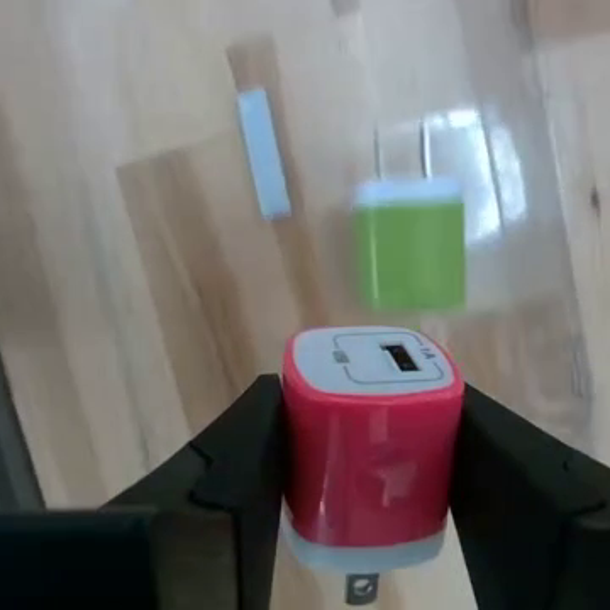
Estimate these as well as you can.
How long do you think the red charger block is? Reply in plain English.
The longest side of the red charger block is approximately 1.6 in.
the depth at the red charger block? Reply in plain English.
From where the picture was taken, the red charger block is about 3.3 in away.
How much jaw opening does the red charger block require? Reply in plain English.
The red charger block has a width of 1.0 in.
